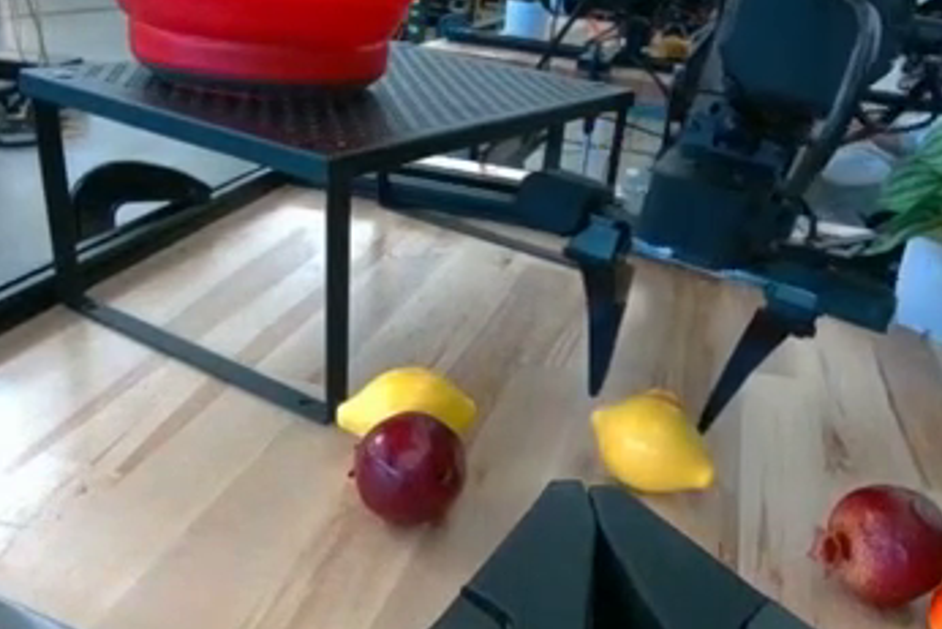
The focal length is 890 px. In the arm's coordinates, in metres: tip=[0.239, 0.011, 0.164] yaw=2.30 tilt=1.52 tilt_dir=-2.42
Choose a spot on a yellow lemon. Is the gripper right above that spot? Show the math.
Yellow lemon: pixel (649, 442)
Spot straight below the gripper: below the image
Offset right in the image ~ 0.075 m
Offset up in the image ~ 0.276 m
Image right, in the arm's axes = (cos(yaw), sin(yaw)) = (cos(2.30), sin(2.30)) = (-0.666, 0.746)
Image up, in the arm's axes = (-sin(yaw), cos(yaw)) = (-0.746, -0.666)
Move = offset right * image right + offset up * image up = 0.075 * (-0.666, 0.746) + 0.276 * (-0.746, -0.666) = (-0.256, -0.128) m
Goal = tip + move = (0.239, 0.011) + (-0.256, -0.128) = (-0.017, -0.117) m
Distance to move = sqrt((-0.256)**2 + (-0.128)**2) = 0.286 m
Lined up (within 0.02 m)? 0.286 >= 0.02, so no
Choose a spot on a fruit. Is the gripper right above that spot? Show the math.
Fruit: pixel (880, 545)
Spot straight below the gripper: below the image
Offset right in the image ~ 0.160 m
Offset up in the image ~ 0.208 m
Image right, in the arm's axes = (cos(yaw), sin(yaw)) = (cos(2.30), sin(2.30)) = (-0.666, 0.746)
Image up, in the arm's axes = (-sin(yaw), cos(yaw)) = (-0.746, -0.666)
Move = offset right * image right + offset up * image up = 0.160 * (-0.666, 0.746) + 0.208 * (-0.746, -0.666) = (-0.262, -0.019) m
Goal = tip + move = (0.239, 0.011) + (-0.262, -0.019) = (-0.023, -0.008) m
Distance to move = sqrt((-0.262)**2 + (-0.019)**2) = 0.263 m
Lined up (within 0.02 m)? 0.263 >= 0.02, so no
